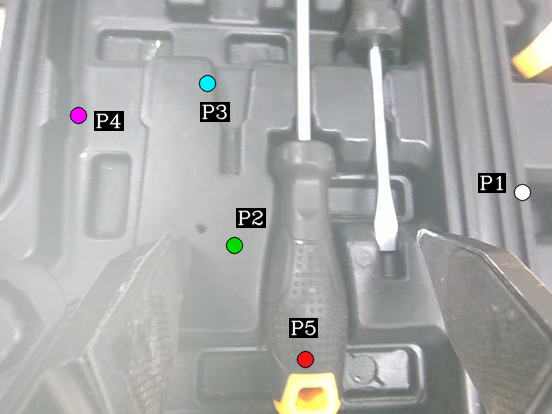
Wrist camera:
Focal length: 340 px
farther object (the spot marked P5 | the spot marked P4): The spot marked P4.
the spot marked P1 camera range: 10.6 cm.
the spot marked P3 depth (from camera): 11.4 cm.
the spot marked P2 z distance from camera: 10.4 cm.
